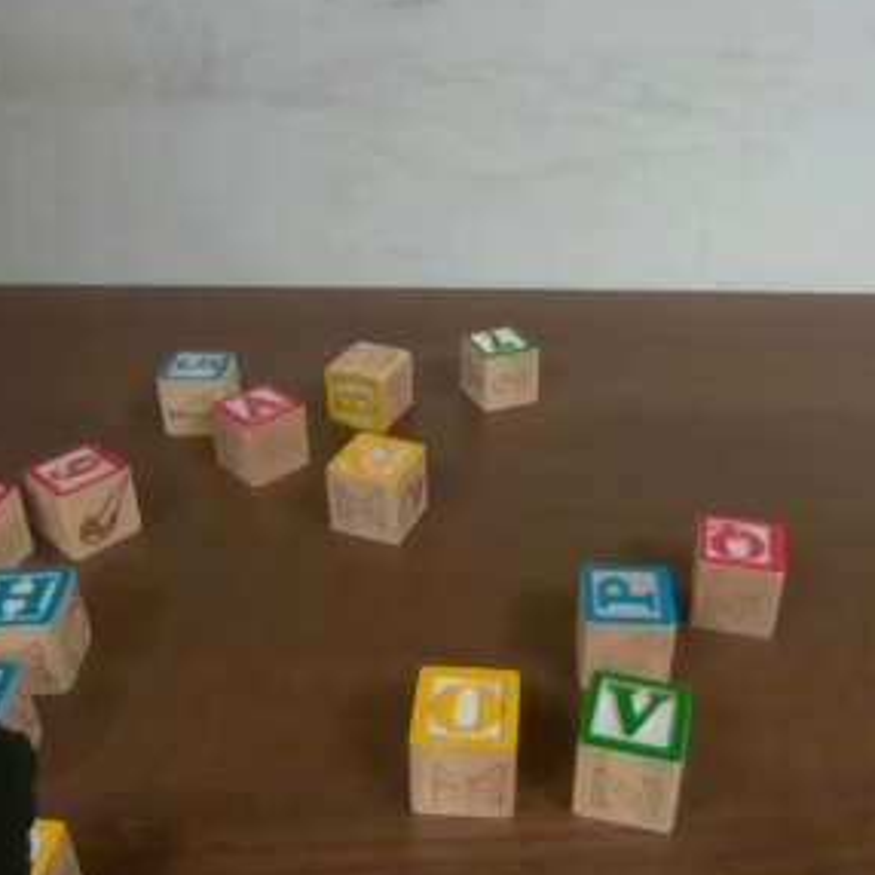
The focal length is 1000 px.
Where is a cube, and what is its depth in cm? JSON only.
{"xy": [631, 744], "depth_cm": 27.5}
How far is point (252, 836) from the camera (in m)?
0.281
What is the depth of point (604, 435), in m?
0.480
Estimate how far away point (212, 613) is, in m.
0.362
